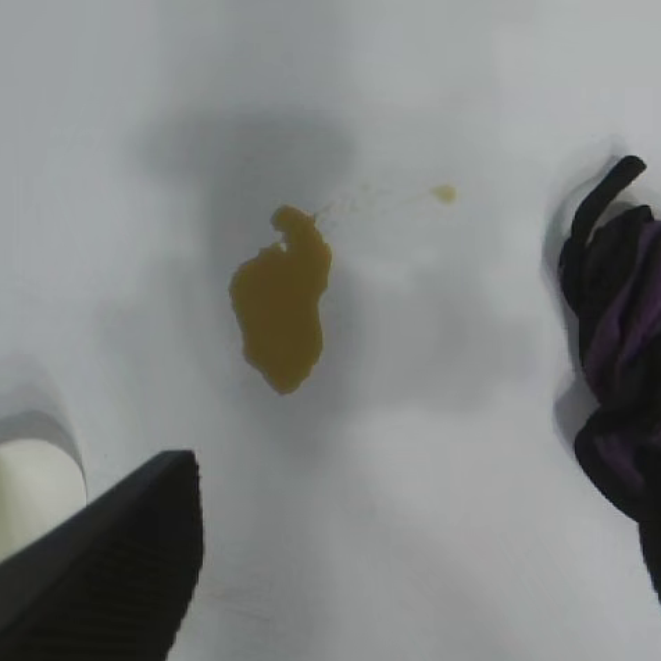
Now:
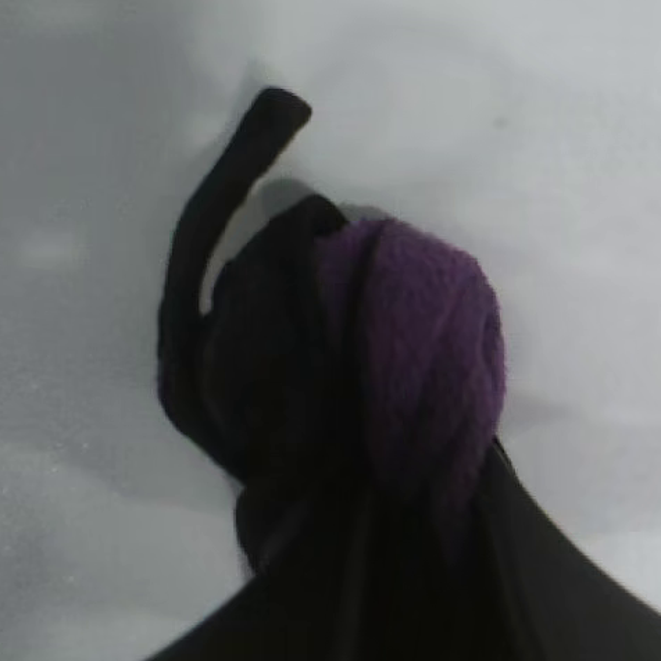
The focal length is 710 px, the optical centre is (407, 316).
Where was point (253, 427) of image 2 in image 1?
[596, 301]
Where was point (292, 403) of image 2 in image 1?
[617, 289]
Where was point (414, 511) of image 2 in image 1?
out of view
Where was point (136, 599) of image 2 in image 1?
[516, 390]
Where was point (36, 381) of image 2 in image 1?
[489, 282]
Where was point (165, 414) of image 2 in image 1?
[547, 301]
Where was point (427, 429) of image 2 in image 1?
out of view
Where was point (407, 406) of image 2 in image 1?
out of view
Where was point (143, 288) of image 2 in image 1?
[544, 245]
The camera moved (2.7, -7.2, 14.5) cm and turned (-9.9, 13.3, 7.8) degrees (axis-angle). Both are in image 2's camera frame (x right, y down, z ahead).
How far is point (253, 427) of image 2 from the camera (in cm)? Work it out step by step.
Same point in image 1: (596, 301)
Lens distortion: small
Corrected for the turn = (596, 301) rotated by (9.9, -13.3, -7.8) degrees = (417, 165)
Parallax in y = 165 − 427 = -262 px
Pixels from centre = 165 − 316 = -151 px
Depth = (focal length × move down − pixels from centre × move ahead) / parallax = (710 × (-7.2) − (-151) × 14.5) / (-262) = (-5112 − (-2189.5)) / (-262) = -2922.5 / (-262) = 11.2 cm
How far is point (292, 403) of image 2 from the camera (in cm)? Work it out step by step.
Same point in image 1: (617, 289)
Lens distortion: small
Corrected for the turn = (617, 289) rotated by (9.9, -13.3, -7.8) degrees = (436, 150)
Parallax in y = 150 − 403 = -253 px
Pixels from centre = 150 − 316 = -166 px
Depth = (focal length × move down − pixels from centre × move ahead) / parallax = (710 × (-7.2) − (-166) × 14.5) / (-253) = (-5112 − (-2407)) / (-253) = -2705 / (-253) = 10.7 cm
